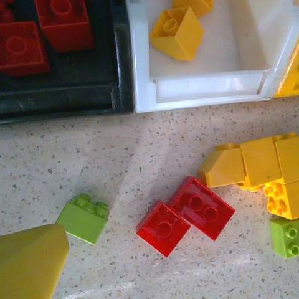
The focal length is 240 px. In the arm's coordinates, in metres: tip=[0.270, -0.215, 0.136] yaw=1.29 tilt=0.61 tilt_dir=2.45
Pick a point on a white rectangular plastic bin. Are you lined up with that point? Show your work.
White rectangular plastic bin: pixel (201, 87)
Going straight down, the gripper lands at: (148, 199)
Gap right in the image ≈ 0.034 m
Gap up in the image ≈ 0.090 m
Image right, in the arm's axes = (cos(yaw), sin(yaw)) = (cos(1.29), sin(1.29)) = (0.277, 0.961)
Image up, in the arm's axes = (-sin(yaw), cos(yaw)) = (-0.961, 0.277)
Move = gap right × image right + gap up × image up = 0.034 × (0.277, 0.961) + 0.090 × (-0.961, 0.277) = (-0.077, 0.058) m
New position = tip + move = (0.270, -0.215) + (-0.077, 0.058) = (0.193, -0.157) m
Distance to move = √((-0.077)² + 0.058²) = 0.096 m
Lined up (within 0.02 m)? 0.096 ≥ 0.02, so no
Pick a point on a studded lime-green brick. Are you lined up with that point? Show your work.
Studded lime-green brick: pixel (290, 236)
Going straight down, the gripper lands at: (148, 199)
Gap right in the image ≈ 0.126 m
Gap up in the image ≈ -0.034 m
Image right, in the arm's axes = (cos(yaw), sin(yaw)) = (cos(1.29), sin(1.29)) = (0.277, 0.961)
Image up, in the arm's axes = (-sin(yaw), cos(yaw)) = (-0.961, 0.277)
Move = gap right × image right + gap up × image up = 0.126 × (0.277, 0.961) + (-0.034) × (-0.961, 0.277) = (0.068, 0.112) m
New position = tip + move = (0.270, -0.215) + (0.068, 0.112) = (0.338, -0.103) m
Distance to move = √(0.068² + 0.112²) = 0.131 m
Lined up (within 0.02 m)? 0.131 ≥ 0.02, so no
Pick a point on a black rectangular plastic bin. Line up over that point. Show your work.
Black rectangular plastic bin: pixel (58, 100)
Going straight down, the gripper lands at: (148, 199)
Gap right in the image ≈ -0.067 m
Gap up in the image ≈ 0.073 m
Image right, in the arm's axes = (cos(yaw), sin(yaw)) = (cos(1.29), sin(1.29)) = (0.277, 0.961)
Image up, in the arm's axes = (-sin(yaw), cos(yaw)) = (-0.961, 0.277)
Move = gap right × image right + gap up × image up = -0.067 × (0.277, 0.961) + 0.073 × (-0.961, 0.277) = (-0.089, -0.044) m
New position = tip + move = (0.270, -0.215) + (-0.089, -0.044) = (0.181, -0.259) m
Distance to move = √((-0.089)² + (-0.044)²) = 0.099 m
Lined up before the move (within 0.02 m)? 0.099 ≥ 0.02, so no
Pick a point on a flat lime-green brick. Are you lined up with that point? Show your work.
Flat lime-green brick: pixel (83, 218)
Going straight down, the gripper lands at: (148, 199)
Gap right in the image ≈ -0.048 m
Gap up in the image ≈ -0.009 m
Image right, in the arm's axes = (cos(yaw), sin(yaw)) = (cos(1.29), sin(1.29)) = (0.277, 0.961)
Image up, in the arm's axes = (-sin(yaw), cos(yaw)) = (-0.961, 0.277)
Move = gap right × image right + gap up × image up = -0.048 × (0.277, 0.961) + (-0.009) × (-0.961, 0.277) = (-0.005, -0.049) m
New position = tip + move = (0.270, -0.215) + (-0.005, -0.049) = (0.265, -0.264) m
Distance to move = √((-0.005)² + (-0.049)²) = 0.049 m
Lined up (within 0.02 m)? 0.049 ≥ 0.02, so no
